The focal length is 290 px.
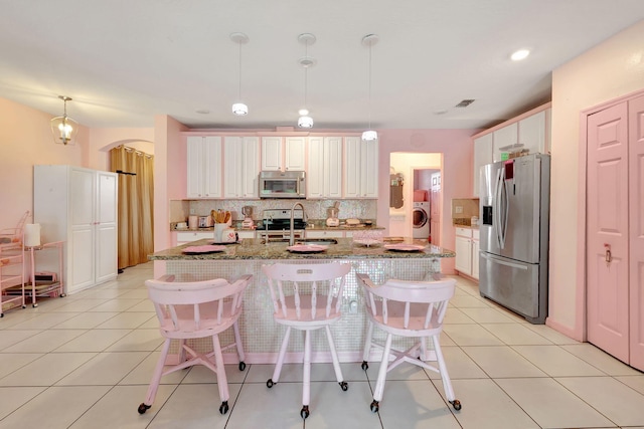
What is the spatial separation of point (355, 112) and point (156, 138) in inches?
115

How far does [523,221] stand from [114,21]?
4.07 metres

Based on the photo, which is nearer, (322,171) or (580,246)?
(580,246)

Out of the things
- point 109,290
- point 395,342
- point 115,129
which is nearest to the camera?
point 395,342

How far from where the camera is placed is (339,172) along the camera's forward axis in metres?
4.67

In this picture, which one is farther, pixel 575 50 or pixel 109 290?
pixel 109 290

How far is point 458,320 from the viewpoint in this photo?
10.1ft

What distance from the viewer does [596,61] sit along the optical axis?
7.91 ft

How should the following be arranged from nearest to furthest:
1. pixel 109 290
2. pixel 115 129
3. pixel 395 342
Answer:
1. pixel 395 342
2. pixel 109 290
3. pixel 115 129

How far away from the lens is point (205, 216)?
498cm

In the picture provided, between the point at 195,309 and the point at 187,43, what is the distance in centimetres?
215

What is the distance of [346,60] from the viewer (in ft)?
8.75

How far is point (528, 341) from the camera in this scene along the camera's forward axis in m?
2.59

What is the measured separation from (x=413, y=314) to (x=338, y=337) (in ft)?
2.26

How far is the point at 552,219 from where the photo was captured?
2852 mm

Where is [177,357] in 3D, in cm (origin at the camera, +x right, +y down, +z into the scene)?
(-110, 109, 220)

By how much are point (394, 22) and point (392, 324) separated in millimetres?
2106

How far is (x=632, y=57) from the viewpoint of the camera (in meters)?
2.14

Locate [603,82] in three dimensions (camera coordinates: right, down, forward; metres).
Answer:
(2.30, -1.08, 2.35)

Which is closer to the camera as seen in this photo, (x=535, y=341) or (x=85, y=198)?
(x=535, y=341)

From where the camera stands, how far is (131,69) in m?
2.84

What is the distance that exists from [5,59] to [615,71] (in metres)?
5.23

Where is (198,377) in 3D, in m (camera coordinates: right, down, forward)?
(-0.88, 1.16, 2.04)
